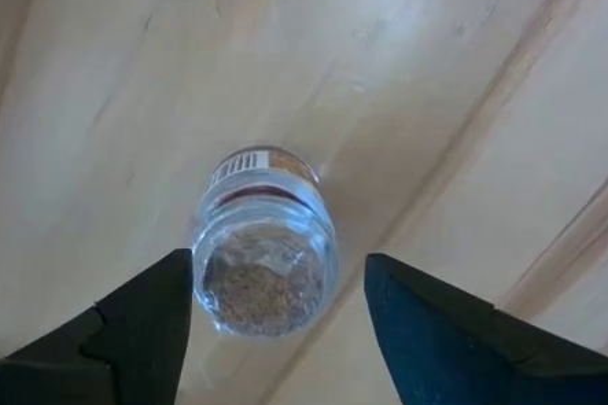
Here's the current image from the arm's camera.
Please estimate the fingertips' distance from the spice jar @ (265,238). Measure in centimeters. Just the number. 1.4
